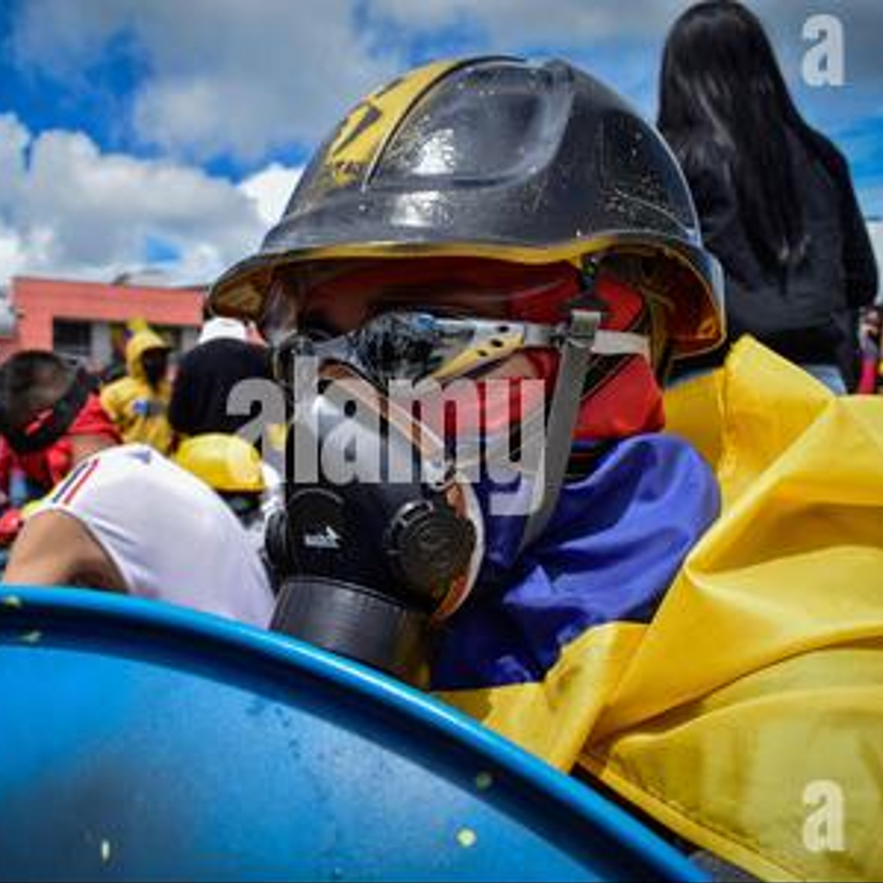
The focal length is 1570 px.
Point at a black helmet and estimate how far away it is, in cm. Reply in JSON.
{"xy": [493, 186], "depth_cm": 89.0}
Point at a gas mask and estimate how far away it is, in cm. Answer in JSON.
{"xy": [401, 472], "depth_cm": 85.7}
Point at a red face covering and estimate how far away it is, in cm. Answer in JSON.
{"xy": [495, 298], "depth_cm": 91.0}
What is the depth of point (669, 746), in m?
0.770
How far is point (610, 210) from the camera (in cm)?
92.4
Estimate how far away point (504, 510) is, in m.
0.872
